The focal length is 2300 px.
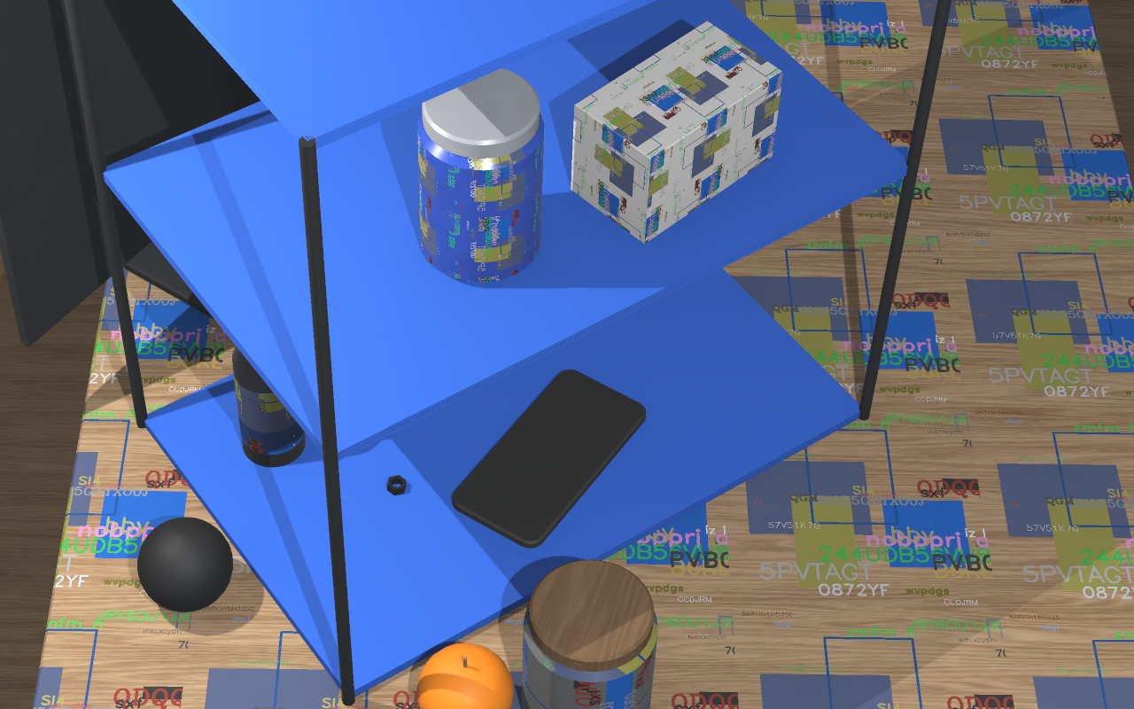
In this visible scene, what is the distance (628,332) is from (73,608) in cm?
47.9

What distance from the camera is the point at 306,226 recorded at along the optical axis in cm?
123.9

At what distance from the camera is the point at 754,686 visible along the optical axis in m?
1.607

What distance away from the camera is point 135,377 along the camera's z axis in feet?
5.580

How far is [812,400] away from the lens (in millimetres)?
1772

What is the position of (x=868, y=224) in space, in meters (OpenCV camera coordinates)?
(0.250, -0.108, 1.913)

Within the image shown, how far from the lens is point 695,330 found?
5.962 feet

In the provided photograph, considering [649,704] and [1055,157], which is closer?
[649,704]

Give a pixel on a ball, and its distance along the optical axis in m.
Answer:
(185, 564), 1.588 m

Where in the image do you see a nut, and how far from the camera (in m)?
(396, 480), 1.704 m

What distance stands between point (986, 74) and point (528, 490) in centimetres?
63.4

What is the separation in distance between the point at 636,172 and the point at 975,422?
0.435 meters

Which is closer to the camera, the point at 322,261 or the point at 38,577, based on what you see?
the point at 322,261

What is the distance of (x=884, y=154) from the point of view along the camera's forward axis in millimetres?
1580

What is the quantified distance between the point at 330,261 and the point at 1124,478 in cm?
64.3

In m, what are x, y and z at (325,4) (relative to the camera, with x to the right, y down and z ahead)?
(-0.133, -0.192, 1.269)

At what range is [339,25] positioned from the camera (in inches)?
49.52

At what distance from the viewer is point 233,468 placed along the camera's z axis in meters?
1.711

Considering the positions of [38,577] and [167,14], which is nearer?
[167,14]
